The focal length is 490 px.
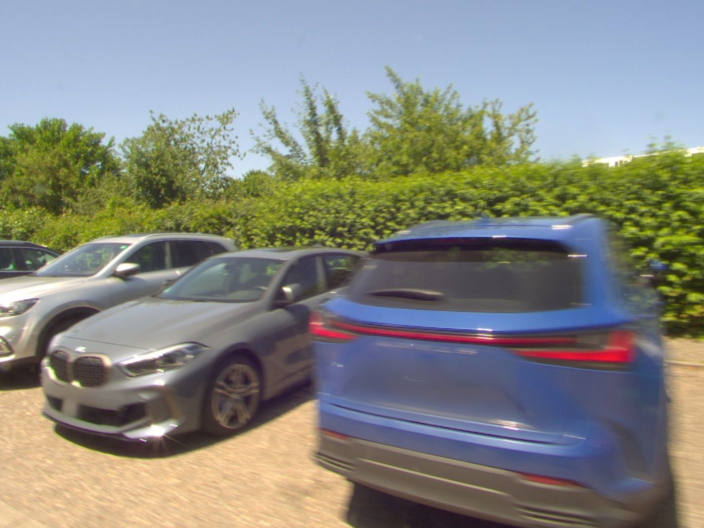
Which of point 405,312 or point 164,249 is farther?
point 164,249

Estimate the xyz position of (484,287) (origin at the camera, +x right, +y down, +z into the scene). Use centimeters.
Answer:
(67, 11, 249)

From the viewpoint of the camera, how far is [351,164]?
11626mm

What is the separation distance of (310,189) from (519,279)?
830cm

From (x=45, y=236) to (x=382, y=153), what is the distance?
1142cm

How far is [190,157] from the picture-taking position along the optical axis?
2914 cm

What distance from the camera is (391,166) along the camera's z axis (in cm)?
1315

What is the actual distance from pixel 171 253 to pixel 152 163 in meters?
16.1

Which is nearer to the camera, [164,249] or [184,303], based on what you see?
[184,303]

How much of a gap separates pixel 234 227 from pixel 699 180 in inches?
335

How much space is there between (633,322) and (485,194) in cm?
593

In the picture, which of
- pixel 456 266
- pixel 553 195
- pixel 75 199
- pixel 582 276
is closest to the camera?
pixel 582 276

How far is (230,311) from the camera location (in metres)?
4.22

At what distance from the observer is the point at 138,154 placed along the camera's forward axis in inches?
825

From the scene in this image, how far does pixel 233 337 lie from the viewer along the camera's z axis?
4032mm

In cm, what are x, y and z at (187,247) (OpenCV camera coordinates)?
(-300, -29, 890)

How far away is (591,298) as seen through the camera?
2.13m

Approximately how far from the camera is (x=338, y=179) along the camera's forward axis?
11.2 metres

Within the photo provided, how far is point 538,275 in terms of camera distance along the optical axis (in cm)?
229

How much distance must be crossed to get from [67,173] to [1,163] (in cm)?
1102

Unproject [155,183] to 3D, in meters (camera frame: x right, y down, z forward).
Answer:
(-8.50, -3.32, 21.17)

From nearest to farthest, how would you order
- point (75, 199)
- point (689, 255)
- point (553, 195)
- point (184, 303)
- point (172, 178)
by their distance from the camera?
point (184, 303), point (689, 255), point (553, 195), point (75, 199), point (172, 178)

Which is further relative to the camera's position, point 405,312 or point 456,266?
point 456,266
